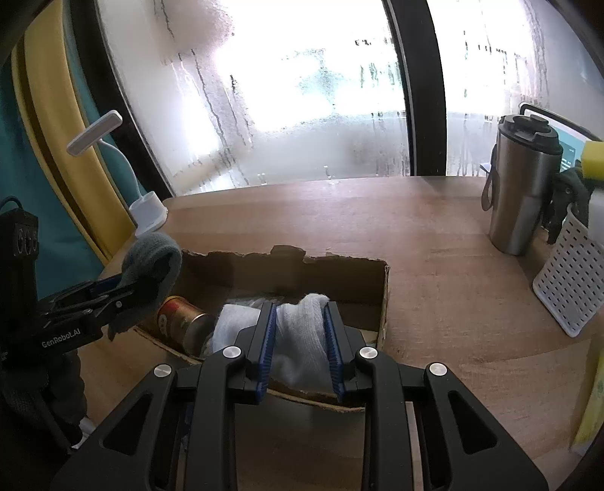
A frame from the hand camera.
Along the viewing direction, how far away is the spot at (321, 116)? Answer in a sentence.

The camera is separated from the spot at (321, 116) by 42.8cm.

Can you tell how far the spot at (347, 213) is from the camera? Answer in a sentence.

The spot at (347, 213) is at a depth of 36.6cm.

Looking at this photo, would you say the spot at (195, 301) is nearer to the camera than the spot at (495, 199)?

Nope.

Can you tell how far the spot at (395, 70) is from the camera? Answer in a sentence.

In camera coordinates, the spot at (395, 70) has a depth of 31.6cm.

Is the spot at (337, 99) nearer to the camera than the spot at (105, 246), or the other way round? Answer in a sentence.

From the camera's viewpoint, the closer of the spot at (105, 246) and the spot at (337, 99) is the spot at (337, 99).

